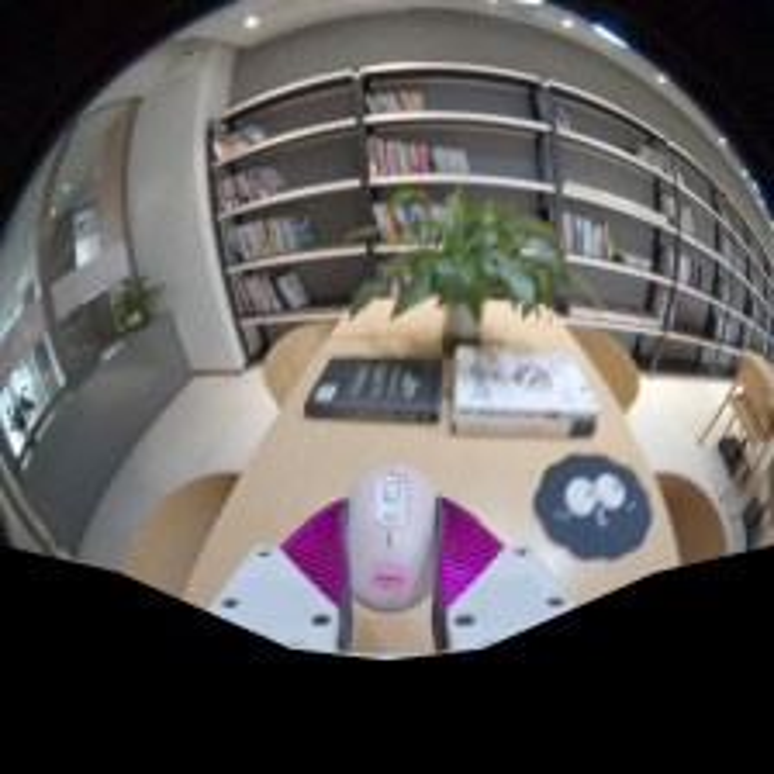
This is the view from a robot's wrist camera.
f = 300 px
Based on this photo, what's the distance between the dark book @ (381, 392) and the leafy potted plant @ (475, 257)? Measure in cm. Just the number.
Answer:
30
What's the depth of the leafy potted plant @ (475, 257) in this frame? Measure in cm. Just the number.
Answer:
49
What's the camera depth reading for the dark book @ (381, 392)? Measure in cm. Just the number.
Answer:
56
